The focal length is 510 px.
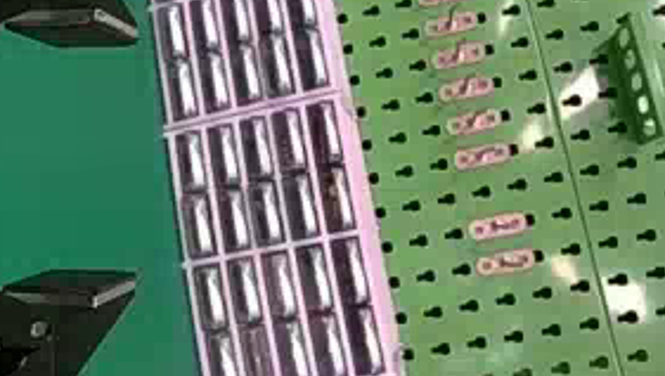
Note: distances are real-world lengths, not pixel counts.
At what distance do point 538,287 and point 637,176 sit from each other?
203mm

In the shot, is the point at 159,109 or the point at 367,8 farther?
the point at 367,8

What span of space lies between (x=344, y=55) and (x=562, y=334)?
49.8 cm

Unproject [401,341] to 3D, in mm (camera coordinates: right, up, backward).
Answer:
(96, -213, -720)

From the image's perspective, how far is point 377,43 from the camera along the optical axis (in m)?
0.762

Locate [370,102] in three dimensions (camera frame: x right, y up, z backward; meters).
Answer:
(0.057, 0.127, -0.751)

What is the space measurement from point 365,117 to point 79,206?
0.413 metres

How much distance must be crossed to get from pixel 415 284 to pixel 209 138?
34.4 cm

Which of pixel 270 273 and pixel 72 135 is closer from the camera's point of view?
pixel 72 135

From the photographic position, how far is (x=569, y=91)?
0.697 metres

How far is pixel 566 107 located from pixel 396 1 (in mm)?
294

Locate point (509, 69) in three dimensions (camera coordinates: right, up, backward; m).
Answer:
(0.255, 0.170, -0.715)

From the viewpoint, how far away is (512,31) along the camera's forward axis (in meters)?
0.718

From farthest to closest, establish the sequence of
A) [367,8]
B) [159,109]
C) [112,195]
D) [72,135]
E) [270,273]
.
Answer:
[367,8], [159,109], [270,273], [112,195], [72,135]

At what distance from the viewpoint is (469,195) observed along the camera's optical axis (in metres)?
0.716

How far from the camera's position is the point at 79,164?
1.567ft

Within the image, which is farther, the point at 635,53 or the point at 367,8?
the point at 367,8

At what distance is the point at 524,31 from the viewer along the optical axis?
2.343 ft

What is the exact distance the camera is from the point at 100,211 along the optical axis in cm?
49.8

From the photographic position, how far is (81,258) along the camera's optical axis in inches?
18.26

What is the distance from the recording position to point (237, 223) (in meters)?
0.611

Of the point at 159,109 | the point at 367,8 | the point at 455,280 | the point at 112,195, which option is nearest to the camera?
the point at 112,195

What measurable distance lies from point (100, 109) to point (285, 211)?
0.223 meters
